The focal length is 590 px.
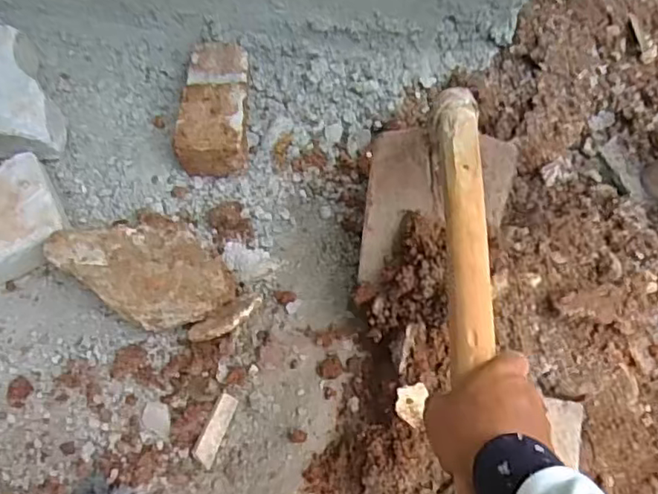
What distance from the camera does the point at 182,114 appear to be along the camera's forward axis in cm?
84.2

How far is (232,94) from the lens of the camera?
848mm

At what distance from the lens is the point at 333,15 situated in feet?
2.882

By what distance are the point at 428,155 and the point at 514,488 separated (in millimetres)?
455

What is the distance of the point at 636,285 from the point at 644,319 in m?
0.044

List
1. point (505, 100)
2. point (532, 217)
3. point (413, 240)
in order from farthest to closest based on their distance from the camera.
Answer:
1. point (505, 100)
2. point (532, 217)
3. point (413, 240)

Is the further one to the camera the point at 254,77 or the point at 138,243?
the point at 254,77

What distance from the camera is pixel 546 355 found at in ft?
2.436

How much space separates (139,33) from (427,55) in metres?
0.453

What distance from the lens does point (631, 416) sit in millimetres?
715

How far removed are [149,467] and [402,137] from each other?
20.34 inches

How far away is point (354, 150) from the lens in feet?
3.041

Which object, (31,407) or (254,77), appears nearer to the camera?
(31,407)

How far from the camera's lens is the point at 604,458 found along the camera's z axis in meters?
0.704

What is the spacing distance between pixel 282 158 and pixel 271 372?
0.331m

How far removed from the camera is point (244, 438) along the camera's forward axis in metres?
0.760

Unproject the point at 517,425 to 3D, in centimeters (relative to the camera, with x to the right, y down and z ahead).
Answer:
(12.3, 11.7, 39.6)

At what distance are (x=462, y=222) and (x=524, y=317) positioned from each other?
0.832 feet

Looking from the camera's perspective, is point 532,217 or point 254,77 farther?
point 254,77

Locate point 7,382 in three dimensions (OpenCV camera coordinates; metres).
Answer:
(-0.422, 0.177, 0.748)

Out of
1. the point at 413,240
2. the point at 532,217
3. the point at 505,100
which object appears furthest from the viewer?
the point at 505,100

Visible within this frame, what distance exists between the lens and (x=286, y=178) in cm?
91.0

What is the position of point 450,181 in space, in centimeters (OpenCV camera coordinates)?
(11.7, -6.3, 57.8)
